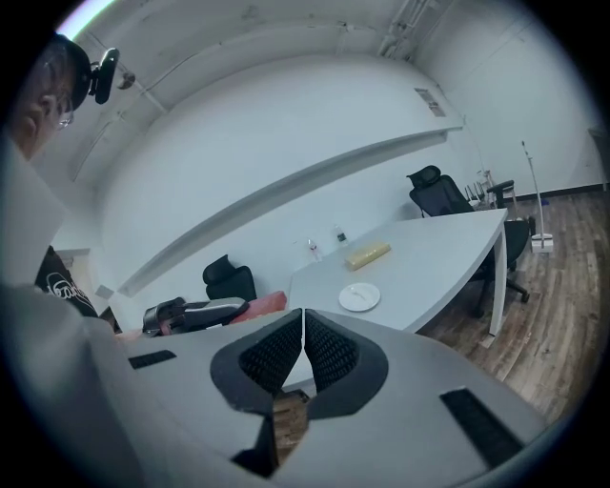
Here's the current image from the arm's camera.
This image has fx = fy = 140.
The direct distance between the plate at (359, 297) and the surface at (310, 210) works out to 90.8 cm.
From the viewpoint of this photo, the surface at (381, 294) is 40.1 cm away.
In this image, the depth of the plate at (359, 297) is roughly 43.6 cm.
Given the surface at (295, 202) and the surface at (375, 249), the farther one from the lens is the surface at (295, 202).
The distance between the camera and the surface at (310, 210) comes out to 121.3 cm.
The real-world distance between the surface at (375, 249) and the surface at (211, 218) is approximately 118.5 cm.
